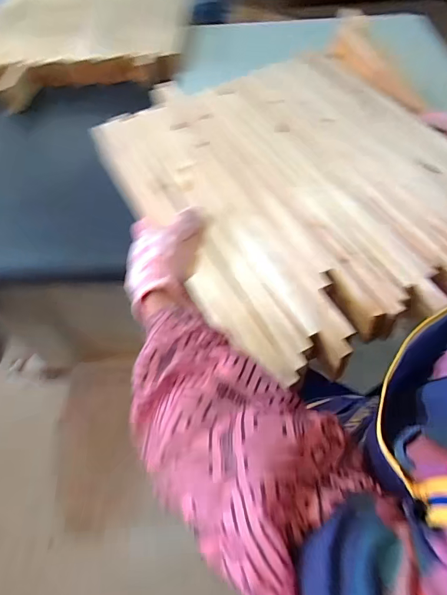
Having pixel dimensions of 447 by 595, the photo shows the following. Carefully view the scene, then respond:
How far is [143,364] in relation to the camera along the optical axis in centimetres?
34.5

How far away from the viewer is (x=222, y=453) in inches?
9.93

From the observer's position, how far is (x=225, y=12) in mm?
1822

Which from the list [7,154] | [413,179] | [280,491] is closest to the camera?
[280,491]

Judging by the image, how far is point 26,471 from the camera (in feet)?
4.715

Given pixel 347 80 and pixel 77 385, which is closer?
pixel 347 80

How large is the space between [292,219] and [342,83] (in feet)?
1.092

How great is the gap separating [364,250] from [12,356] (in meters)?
1.360

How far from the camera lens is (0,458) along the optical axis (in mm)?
1457

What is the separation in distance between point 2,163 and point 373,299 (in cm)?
89.4

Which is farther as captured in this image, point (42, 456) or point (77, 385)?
point (42, 456)

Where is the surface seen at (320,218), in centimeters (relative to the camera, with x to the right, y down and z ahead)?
(12.1, -10.0, 49.6)

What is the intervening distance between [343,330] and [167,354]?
0.586 ft

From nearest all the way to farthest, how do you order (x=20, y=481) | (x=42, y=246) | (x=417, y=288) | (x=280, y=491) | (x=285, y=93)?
(x=280, y=491)
(x=417, y=288)
(x=285, y=93)
(x=42, y=246)
(x=20, y=481)

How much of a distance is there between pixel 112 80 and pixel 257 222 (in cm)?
71.2

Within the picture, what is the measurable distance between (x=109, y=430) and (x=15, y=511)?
410 millimetres

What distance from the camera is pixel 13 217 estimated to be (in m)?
0.993

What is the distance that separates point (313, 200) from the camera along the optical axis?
1.689 ft

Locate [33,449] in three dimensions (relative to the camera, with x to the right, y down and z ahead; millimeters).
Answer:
(-675, 541, 1489)

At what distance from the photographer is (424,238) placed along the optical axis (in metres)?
0.465

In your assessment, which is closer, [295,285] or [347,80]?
[295,285]

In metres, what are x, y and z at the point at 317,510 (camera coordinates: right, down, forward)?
(0.052, 0.117, 0.225)

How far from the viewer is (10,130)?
92.6 cm
